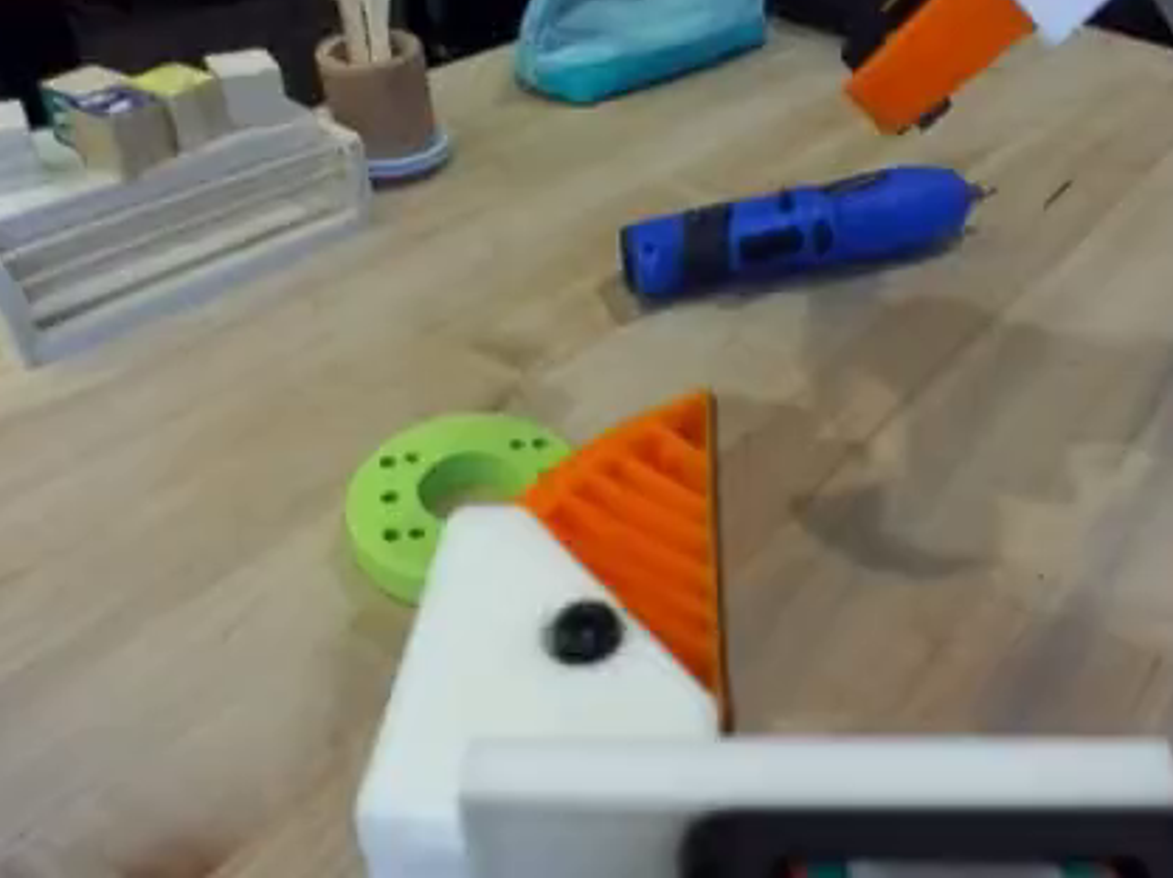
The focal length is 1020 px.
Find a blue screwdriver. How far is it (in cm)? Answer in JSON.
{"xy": [870, 218], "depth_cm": 53.4}
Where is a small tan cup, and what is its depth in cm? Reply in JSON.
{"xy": [375, 91], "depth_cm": 56.9}
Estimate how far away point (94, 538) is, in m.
0.373
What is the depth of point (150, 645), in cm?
33.9
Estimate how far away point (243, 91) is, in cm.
51.6
